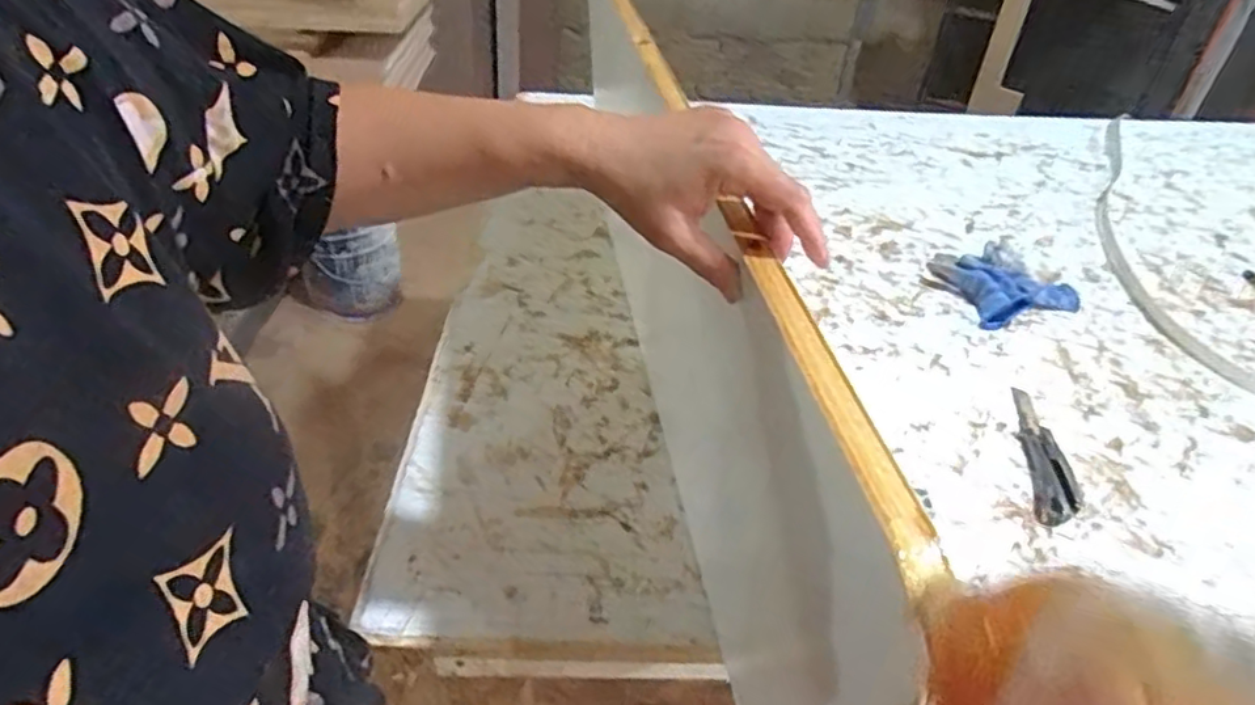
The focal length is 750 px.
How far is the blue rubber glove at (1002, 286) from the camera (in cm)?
96.5
